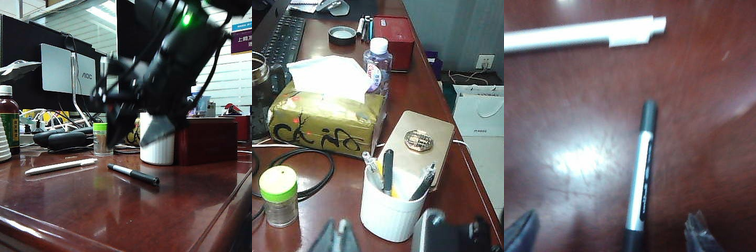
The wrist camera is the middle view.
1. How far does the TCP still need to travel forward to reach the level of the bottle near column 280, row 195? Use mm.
Something like 266 millimetres.
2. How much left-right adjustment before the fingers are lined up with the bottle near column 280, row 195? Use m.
Something like 0.113 metres left.
